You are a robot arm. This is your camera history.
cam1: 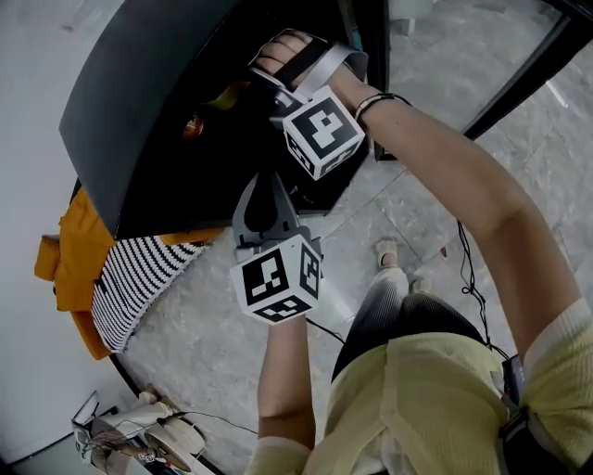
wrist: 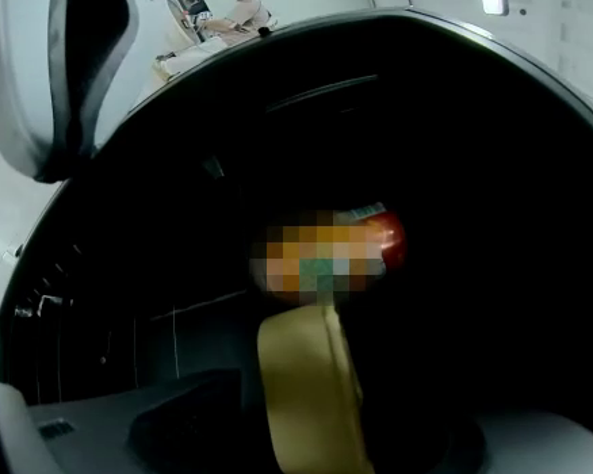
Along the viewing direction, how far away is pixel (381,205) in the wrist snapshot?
roughly 0.150 m
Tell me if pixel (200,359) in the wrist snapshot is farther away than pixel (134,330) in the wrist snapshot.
no
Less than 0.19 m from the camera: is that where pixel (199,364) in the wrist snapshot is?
no
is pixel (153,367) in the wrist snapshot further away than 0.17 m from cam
yes
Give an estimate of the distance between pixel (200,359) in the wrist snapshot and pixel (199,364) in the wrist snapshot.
roughly 0.010 m
